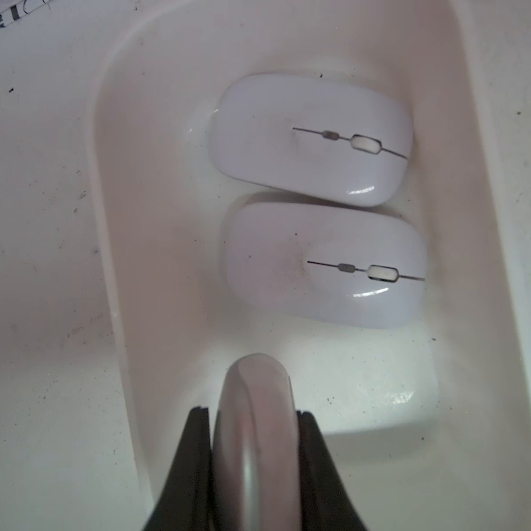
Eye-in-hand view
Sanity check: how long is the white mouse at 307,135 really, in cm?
about 10.9 cm

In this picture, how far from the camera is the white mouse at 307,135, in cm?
about 15.3 cm

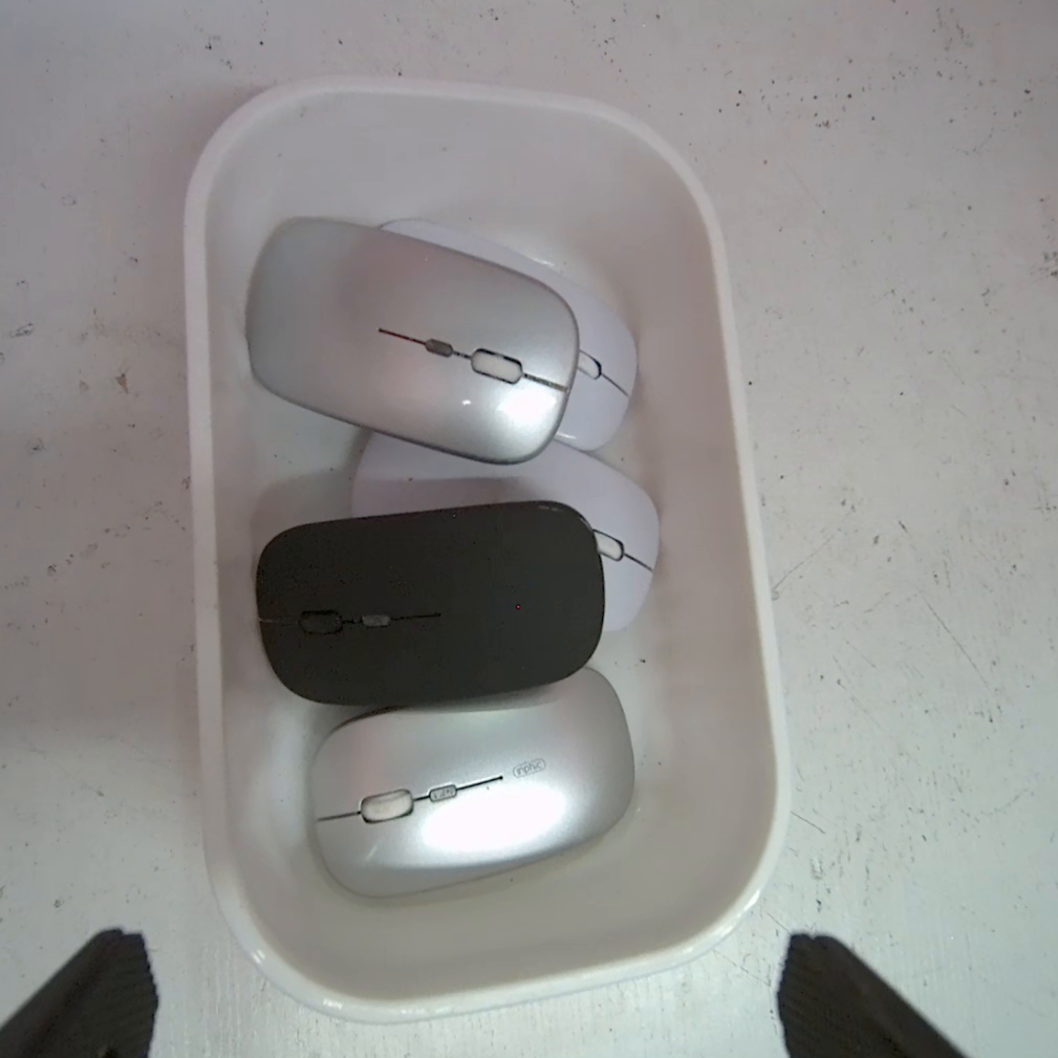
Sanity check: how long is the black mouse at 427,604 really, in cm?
about 11.0 cm

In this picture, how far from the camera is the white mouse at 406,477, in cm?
about 23.9 cm

